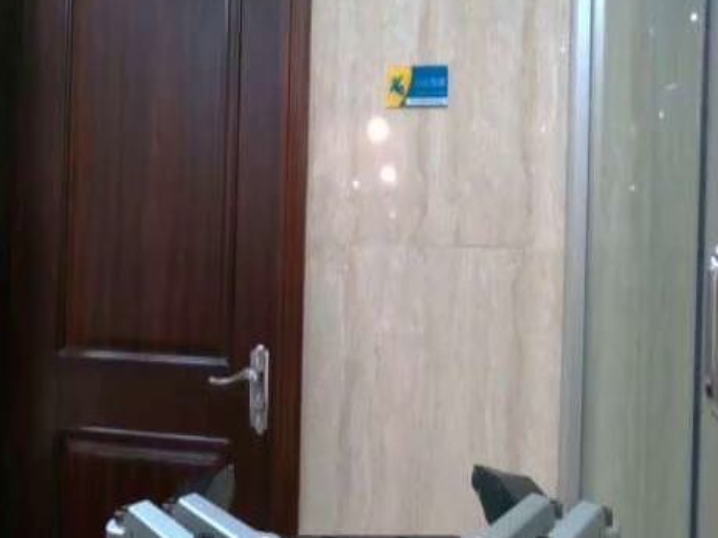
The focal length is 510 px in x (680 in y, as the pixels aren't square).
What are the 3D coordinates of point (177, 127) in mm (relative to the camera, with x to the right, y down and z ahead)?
(-424, -246, 1165)

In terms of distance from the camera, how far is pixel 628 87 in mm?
966

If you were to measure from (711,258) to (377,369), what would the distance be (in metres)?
0.578

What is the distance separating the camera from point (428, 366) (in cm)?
99.8

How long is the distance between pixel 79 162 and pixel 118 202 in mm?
124

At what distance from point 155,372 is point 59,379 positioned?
24.5 centimetres

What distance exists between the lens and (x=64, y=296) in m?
1.163

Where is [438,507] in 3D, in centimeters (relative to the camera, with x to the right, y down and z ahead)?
(15.4, 35.3, 98.1)

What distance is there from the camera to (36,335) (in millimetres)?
1161

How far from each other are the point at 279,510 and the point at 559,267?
654mm

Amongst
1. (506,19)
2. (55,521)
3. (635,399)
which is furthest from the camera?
(55,521)

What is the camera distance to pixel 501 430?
3.221ft

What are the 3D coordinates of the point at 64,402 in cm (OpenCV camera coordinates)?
(-70.8, 23.9, 114.9)

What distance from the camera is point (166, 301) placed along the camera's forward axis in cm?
114.6

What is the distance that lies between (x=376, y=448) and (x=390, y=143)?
0.459m

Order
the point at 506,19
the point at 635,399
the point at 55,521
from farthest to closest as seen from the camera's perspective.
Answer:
the point at 55,521, the point at 506,19, the point at 635,399

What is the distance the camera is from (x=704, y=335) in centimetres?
56.4

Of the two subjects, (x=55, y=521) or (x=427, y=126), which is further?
(x=55, y=521)

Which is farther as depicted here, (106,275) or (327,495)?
(106,275)

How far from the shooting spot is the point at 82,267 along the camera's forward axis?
3.818 feet

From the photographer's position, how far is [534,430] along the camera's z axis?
0.978 meters

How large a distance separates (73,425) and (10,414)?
0.166 metres

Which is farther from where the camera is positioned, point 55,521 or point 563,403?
point 55,521
